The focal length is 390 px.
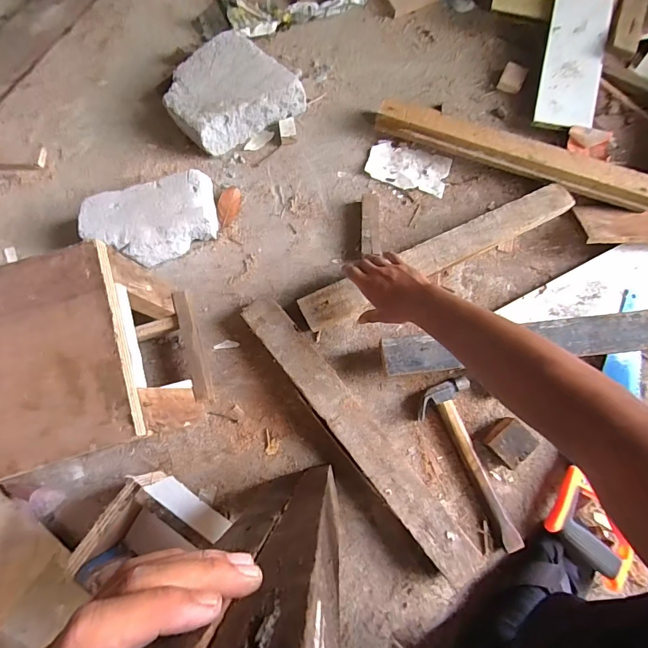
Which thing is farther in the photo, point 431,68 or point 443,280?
point 431,68

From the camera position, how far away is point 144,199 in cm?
62.9

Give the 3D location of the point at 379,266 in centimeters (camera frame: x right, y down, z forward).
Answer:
(8.2, -8.4, 55.8)

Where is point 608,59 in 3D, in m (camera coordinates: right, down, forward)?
(0.522, -0.486, 0.691)

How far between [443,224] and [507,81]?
1.081ft

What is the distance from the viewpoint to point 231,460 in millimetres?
605

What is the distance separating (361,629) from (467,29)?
1077 mm

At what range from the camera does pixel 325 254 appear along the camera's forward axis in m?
0.68

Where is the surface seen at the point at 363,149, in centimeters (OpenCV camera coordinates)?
(7.4, -32.5, 71.4)

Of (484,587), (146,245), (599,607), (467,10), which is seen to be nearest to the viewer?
(599,607)

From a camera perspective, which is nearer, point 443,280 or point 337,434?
point 337,434

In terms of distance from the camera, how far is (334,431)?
22.52 inches

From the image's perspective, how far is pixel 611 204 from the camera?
25.96 inches

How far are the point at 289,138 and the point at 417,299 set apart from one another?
438 millimetres

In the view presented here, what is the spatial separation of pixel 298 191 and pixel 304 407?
0.38m

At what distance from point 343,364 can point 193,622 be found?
1.619ft

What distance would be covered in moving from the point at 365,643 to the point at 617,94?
1.02 metres

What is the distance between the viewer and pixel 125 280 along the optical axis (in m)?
0.47

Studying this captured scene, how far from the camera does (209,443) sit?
0.61 metres

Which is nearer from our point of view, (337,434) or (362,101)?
(337,434)

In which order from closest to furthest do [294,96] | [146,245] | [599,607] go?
1. [599,607]
2. [146,245]
3. [294,96]

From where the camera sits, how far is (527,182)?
67.9 cm

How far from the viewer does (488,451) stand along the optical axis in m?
0.58
